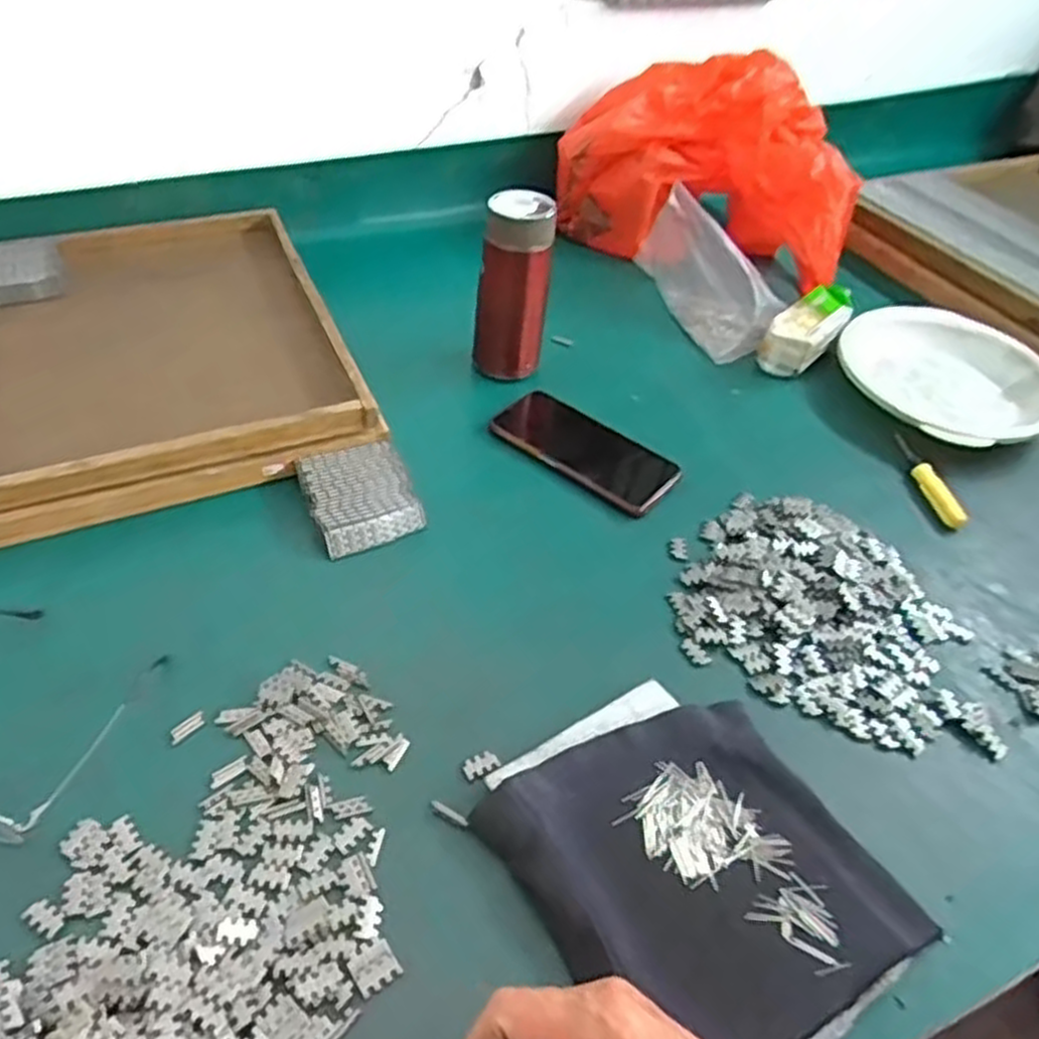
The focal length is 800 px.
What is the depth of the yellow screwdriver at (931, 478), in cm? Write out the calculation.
Edges: (894, 433), (961, 528)
Physical span across the line of sight ≈ 10.1 cm
Apparent span = √((961 − 894)² + (528 − 433)²) = 116 px
Depth = focal length × physical span / apparent span = 800 × 10.1 / 116 = 69.7 cm
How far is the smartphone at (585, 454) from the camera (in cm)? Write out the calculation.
Edges: (503, 409), (662, 496)
Physical span across the line of sight ≈ 15.9 cm
Apparent span = √((662 − 503)² + (496 − 409)²) = 181 px
Depth = focal length × physical span / apparent span = 800 × 15.9 / 181 = 70.3 cm
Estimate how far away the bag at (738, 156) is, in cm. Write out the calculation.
Edges: (556, 178), (861, 180)
Physical span across the line of sight ≈ 35.6 cm
Apparent span = √((861 − 556)² + (180 − 178)²) = 305 px
Depth = focal length × physical span / apparent span = 800 × 35.6 / 305 = 93.4 cm
